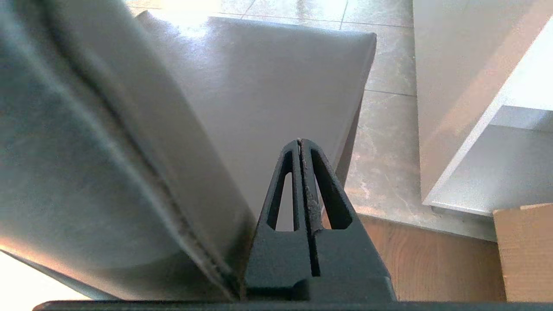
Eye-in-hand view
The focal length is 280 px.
Q1. Between the point at x=405, y=236 and the point at x=381, y=147, which is further from where the shot was taken?
(1) the point at x=405, y=236
(2) the point at x=381, y=147
A1. 2

Q2. Taking depth into account, what's the distance between the point at x=381, y=147 and the point at x=471, y=125?
(1) 47.2 cm
(2) 87.2 cm
A2. 1

Q3. Check whether the point at x=446, y=26 lies at a greater depth than the point at x=471, y=125.
(1) Yes
(2) No
A3. 1

Q4. What depth would a depth sensor at the camera report for the point at x=417, y=74?
(1) 51.1 cm
(2) 111.7 cm
A4. 2

Q5. How far back from the lens is the point at x=418, y=217?
(1) 174.1 cm
(2) 82.0 cm
A5. 2

